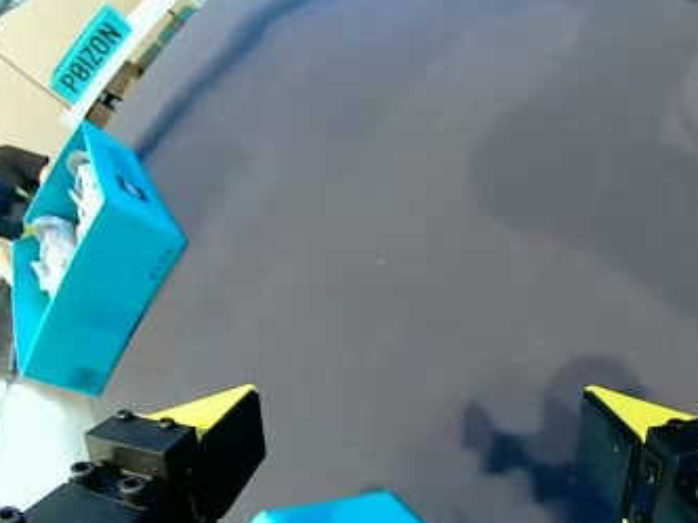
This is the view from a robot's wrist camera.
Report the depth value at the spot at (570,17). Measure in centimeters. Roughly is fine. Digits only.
38

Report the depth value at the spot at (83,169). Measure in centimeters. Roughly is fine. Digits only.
64

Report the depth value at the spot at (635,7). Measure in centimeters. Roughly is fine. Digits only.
34

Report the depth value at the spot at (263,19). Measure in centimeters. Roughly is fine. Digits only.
72

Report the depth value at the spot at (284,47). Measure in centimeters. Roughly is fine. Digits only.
64

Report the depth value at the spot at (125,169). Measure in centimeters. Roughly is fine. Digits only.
64

